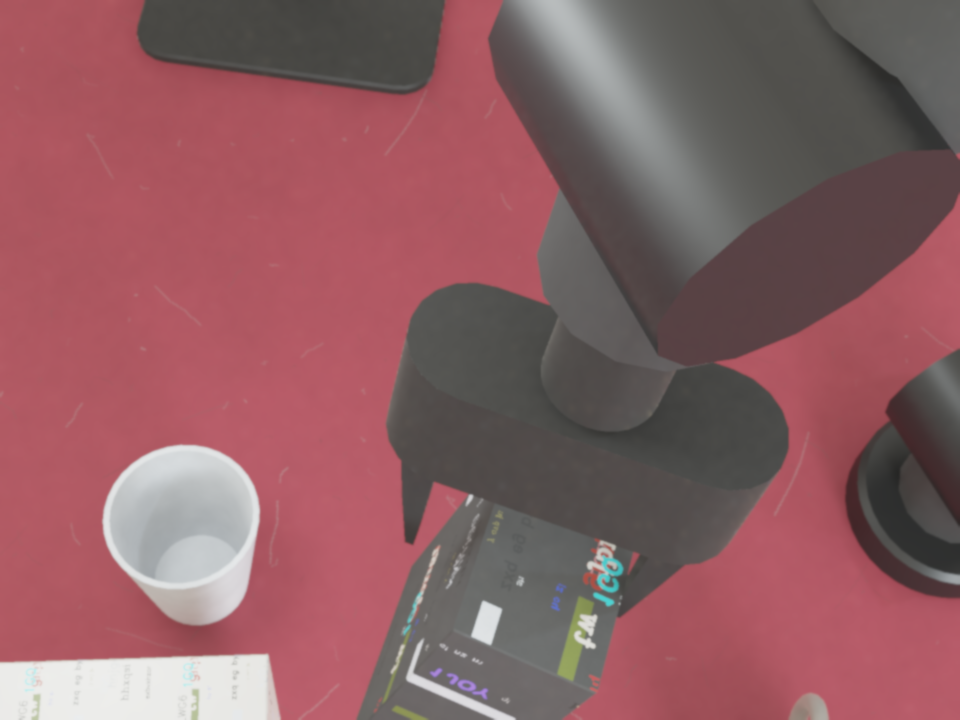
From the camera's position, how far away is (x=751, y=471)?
0.496 m

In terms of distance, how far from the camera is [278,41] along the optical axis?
1076mm

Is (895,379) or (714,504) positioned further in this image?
(895,379)

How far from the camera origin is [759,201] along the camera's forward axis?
13.47 inches

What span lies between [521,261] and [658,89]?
0.658 m

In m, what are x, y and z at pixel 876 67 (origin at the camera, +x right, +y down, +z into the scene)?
(0.098, -0.072, 0.363)

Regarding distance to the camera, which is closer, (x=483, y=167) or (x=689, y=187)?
(x=689, y=187)

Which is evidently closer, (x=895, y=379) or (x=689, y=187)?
(x=689, y=187)

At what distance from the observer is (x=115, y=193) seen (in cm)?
101.7

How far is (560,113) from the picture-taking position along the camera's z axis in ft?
1.259

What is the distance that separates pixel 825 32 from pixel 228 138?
73.8 cm

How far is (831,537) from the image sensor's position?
3.078 feet

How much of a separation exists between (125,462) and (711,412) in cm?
52.0

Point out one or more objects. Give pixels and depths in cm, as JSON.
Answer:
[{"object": "cup", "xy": [185, 531], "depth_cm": 89.5}]

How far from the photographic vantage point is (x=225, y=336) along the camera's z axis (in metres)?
0.972

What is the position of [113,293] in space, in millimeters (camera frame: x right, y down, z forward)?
(-245, -44, 981)

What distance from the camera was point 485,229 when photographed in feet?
3.367

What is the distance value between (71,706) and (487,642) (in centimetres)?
21.7
